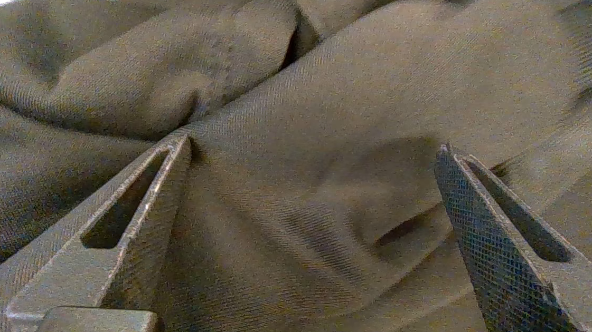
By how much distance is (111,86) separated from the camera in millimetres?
129

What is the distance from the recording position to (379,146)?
0.130 meters

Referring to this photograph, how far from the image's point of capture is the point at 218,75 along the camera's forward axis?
14.5 centimetres

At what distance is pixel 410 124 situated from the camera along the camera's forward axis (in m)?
0.131

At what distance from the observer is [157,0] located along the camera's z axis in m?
0.162

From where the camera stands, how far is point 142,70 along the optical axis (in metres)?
0.134

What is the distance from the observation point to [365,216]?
0.133m

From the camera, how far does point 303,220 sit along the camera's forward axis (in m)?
0.126

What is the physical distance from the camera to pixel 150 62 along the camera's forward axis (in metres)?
0.135
